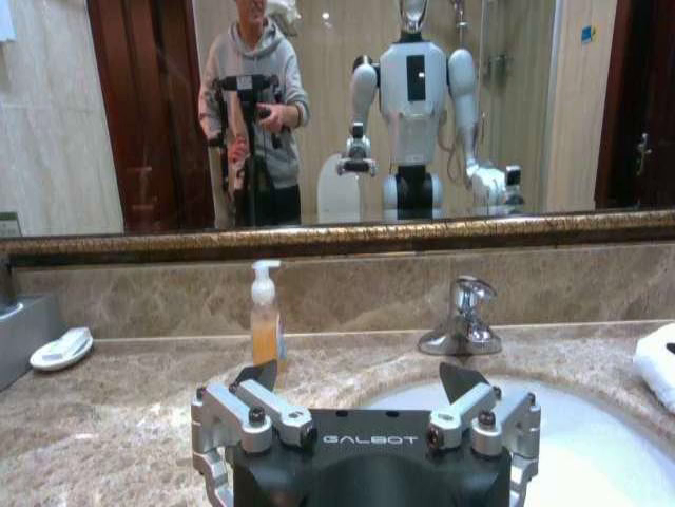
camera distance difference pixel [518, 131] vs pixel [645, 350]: 191.0 cm
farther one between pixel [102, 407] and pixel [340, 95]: Pixel [340, 95]
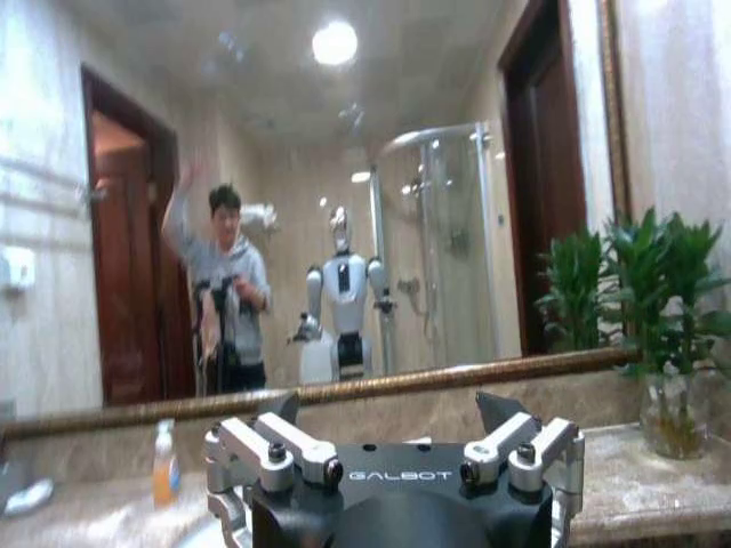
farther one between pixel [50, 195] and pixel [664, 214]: Pixel [50, 195]
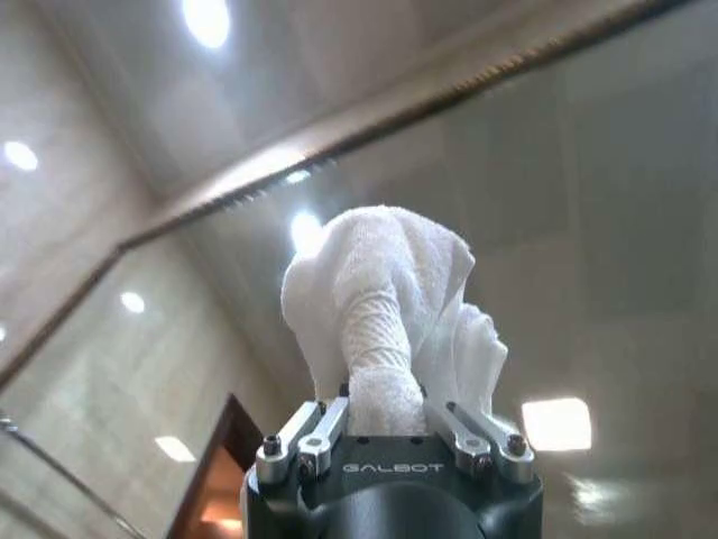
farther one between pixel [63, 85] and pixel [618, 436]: Pixel [618, 436]
